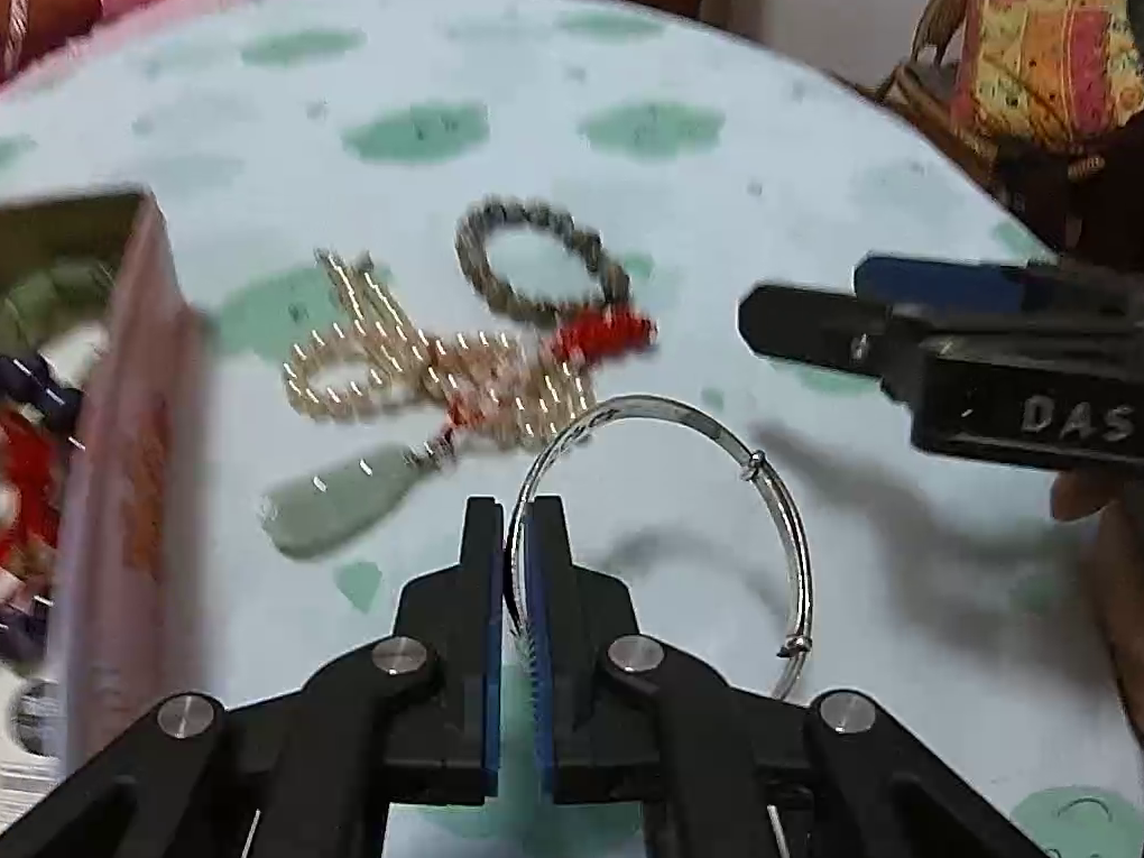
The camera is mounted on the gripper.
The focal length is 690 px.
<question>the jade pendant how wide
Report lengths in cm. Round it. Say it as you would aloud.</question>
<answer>two centimetres</answer>
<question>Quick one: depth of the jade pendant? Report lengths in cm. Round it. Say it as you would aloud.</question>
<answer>seventeen centimetres</answer>
